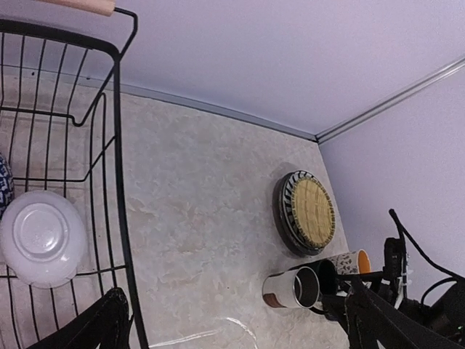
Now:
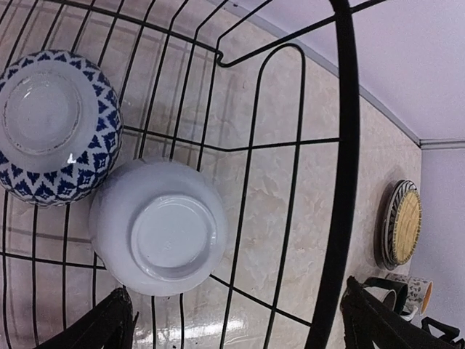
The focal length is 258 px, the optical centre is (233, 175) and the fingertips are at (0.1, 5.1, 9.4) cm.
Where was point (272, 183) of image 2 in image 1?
[137, 202]
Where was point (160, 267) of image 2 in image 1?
[35, 253]
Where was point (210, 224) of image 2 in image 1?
[61, 219]
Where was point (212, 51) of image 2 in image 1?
[65, 116]
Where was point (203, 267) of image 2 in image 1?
[63, 250]
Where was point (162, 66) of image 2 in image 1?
[32, 136]
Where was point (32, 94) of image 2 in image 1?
out of view
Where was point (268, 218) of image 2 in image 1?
[141, 229]
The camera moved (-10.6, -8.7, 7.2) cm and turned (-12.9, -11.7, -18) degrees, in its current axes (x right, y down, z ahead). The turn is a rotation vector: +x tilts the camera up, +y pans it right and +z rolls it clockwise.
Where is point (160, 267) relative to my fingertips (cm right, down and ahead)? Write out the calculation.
Same point in image 1: (35, 253)
Lens distortion: large, but it has little effect on this depth
With the camera's turn undone = (35, 253) rotated by (12.9, 11.7, 18) degrees = (106, 140)
Shift in y = 140 - 267 = -127 px
Pixels from centre = 140 - 175 = -35 px
Depth = (focal length × move down - pixels from centre × move ahead) / shift = (258 × (-8.7) - (-35) × 7.2) / (-127) = (-2244.6 - (-252)) / (-127) = -1992.6 / (-127) = 15.7 cm
Right of the camera ≈ -4.8 cm
Down from the camera ≈ 6.1 cm
Offset = (right, down, depth) - fingertips = (-4.8, 6.1, 15.7) - (0.1, 5.1, 9.4) = (-4.9, 1.0, 6.3) cm
Would the fingertips close on that exact spot? no
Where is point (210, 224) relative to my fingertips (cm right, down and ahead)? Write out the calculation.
Same point in image 1: (61, 219)
Lens distortion: large, but it has little effect on this depth
With the camera's turn undone = (61, 219) rotated by (12.9, 11.7, 18) degrees = (131, 118)
Shift in y = 118 - 224 = -106 px
Pixels from centre = 118 - 175 = -57 px
Depth = (focal length × move down - pixels from centre × move ahead) / shift = (258 × (-8.7) - (-57) × 7.2) / (-106) = (-2244.6 - (-410.4)) / (-106) = -1834.2 / (-106) = 17.3 cm
Right of the camera = (x - centre x) × depth / focal length = (210 - 233) × 17.3 / 258 = -1.5 cm
Down from the camera = (y - centre y) × depth / focal length = (224 - 175) × 17.3 / 258 = 3.3 cm
Offset = (right, down, depth) - fingertips = (-1.5, 3.3, 17.3) - (0.1, 5.1, 9.4) = (-1.6, -1.8, 7.9) cm
Would the fingertips close on that exact spot? no
